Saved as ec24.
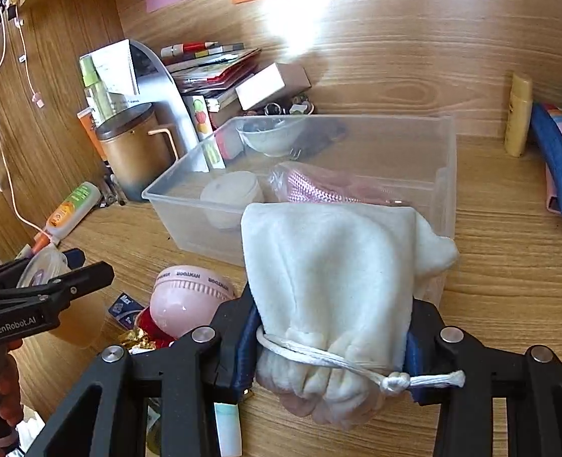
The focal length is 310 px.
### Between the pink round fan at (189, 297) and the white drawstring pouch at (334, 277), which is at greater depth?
the pink round fan

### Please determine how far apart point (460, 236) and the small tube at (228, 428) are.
0.233 m

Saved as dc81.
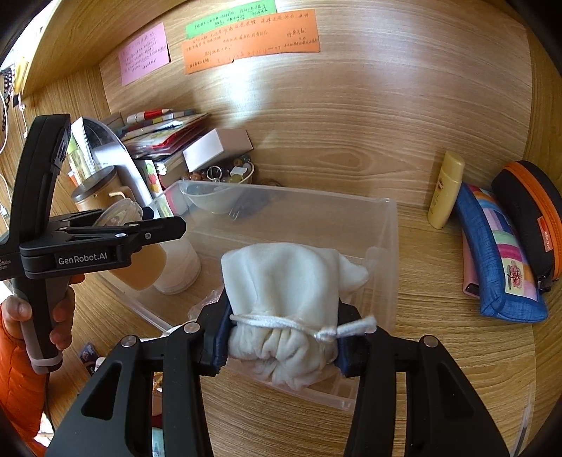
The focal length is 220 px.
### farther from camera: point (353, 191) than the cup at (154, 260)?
yes

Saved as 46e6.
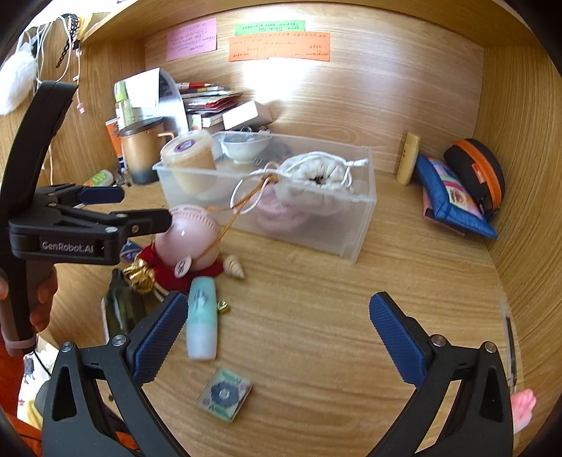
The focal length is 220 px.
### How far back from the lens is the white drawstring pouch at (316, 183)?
0.192 m

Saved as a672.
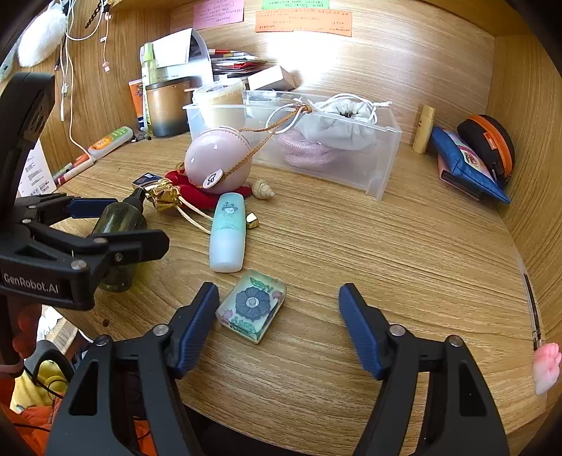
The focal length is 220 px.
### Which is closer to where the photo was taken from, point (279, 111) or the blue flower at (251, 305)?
the blue flower at (251, 305)

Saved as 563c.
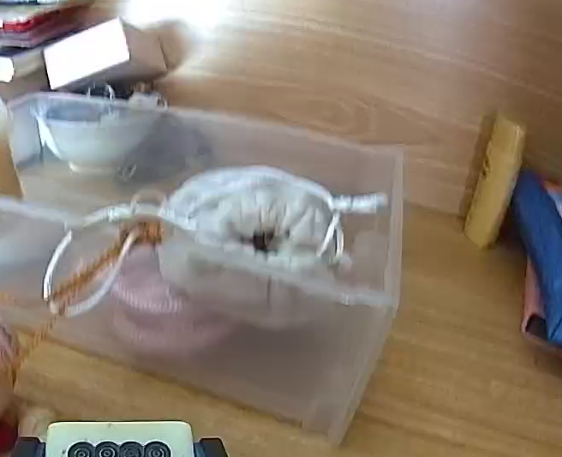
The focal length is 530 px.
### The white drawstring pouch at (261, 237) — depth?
0.196 m

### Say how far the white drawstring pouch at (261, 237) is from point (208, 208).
0.023 m

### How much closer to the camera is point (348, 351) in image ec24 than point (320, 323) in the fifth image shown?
0.109 m

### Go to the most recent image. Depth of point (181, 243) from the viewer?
0.188 m

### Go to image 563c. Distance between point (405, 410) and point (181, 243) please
0.135 m

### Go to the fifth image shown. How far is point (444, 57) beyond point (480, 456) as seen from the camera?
0.174 m

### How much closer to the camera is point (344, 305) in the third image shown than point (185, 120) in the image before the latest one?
0.172 m

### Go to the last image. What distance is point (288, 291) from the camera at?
0.184 m

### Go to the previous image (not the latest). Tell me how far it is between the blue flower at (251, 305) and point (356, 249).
0.092 m

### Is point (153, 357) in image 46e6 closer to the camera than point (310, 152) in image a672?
yes

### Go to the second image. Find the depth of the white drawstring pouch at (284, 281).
0.093 m

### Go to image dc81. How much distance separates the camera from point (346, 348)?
0.071 m

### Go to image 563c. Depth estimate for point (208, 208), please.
0.200 m

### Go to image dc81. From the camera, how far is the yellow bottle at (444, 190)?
0.203 m

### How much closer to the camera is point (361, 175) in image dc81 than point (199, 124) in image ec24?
0.104 m

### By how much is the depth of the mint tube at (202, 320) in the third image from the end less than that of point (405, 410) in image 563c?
0.092 m

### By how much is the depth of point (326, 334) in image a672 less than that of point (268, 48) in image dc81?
0.094 m

